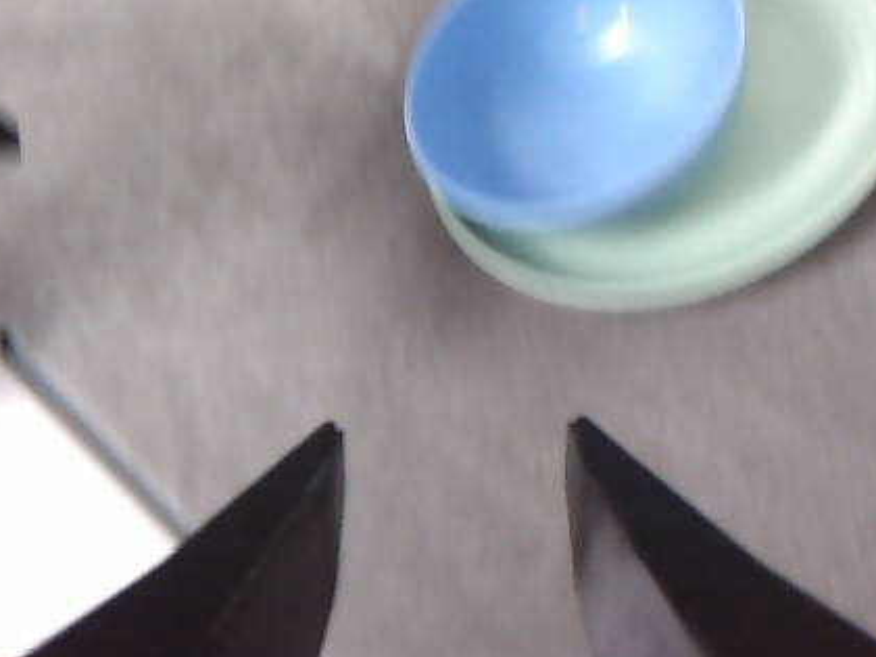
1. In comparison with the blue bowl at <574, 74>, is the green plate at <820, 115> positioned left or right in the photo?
Right
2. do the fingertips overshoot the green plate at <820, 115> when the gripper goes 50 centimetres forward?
Yes
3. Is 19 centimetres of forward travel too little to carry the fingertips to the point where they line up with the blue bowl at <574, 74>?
Yes
